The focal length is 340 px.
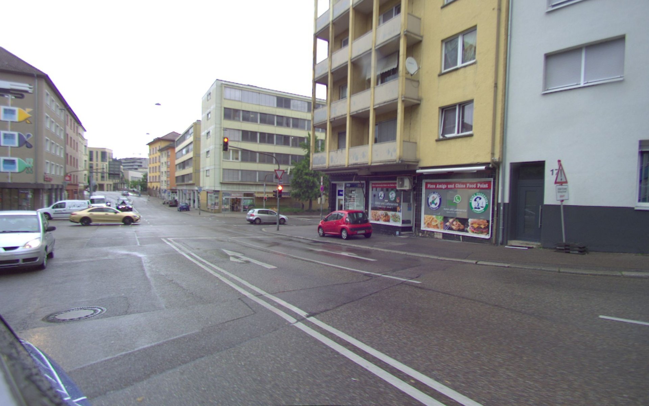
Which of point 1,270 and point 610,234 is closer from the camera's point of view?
point 1,270

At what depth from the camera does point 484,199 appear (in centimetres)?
1398

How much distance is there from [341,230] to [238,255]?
274 inches

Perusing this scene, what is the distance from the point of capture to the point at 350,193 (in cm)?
2265

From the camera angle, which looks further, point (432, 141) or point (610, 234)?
point (432, 141)

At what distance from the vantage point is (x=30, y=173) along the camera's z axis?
39050mm

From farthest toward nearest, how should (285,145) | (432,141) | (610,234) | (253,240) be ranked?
(285,145)
(253,240)
(432,141)
(610,234)

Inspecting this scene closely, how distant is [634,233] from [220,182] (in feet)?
154

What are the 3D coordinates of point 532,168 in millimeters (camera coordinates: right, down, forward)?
(9044, -1386, 14298)

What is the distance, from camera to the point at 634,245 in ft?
33.5

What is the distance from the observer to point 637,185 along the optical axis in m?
10.2

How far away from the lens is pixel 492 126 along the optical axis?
1327 cm

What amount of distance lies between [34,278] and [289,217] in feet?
133

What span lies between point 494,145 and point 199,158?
196 ft

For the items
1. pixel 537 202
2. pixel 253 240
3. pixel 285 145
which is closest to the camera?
pixel 537 202

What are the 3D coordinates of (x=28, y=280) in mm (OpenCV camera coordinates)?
(-6490, 1704, 7527)

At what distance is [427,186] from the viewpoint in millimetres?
16539

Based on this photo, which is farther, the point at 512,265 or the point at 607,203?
the point at 607,203

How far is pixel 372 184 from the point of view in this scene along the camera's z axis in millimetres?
19995

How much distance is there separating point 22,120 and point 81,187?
39.9 metres

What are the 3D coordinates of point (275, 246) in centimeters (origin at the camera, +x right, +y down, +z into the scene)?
(-189, 188, 1451)

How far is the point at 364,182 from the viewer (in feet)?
67.2

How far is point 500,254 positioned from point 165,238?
51.7ft
